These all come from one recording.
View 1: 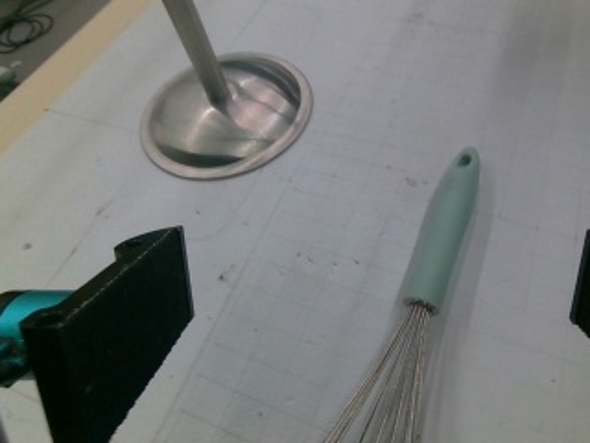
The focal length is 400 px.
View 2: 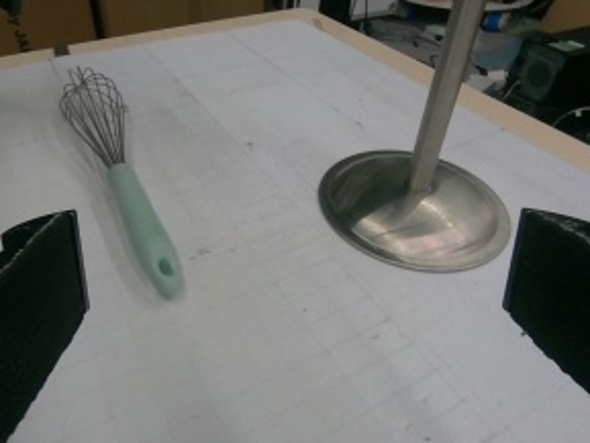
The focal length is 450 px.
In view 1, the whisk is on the right.
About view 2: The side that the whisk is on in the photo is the left.
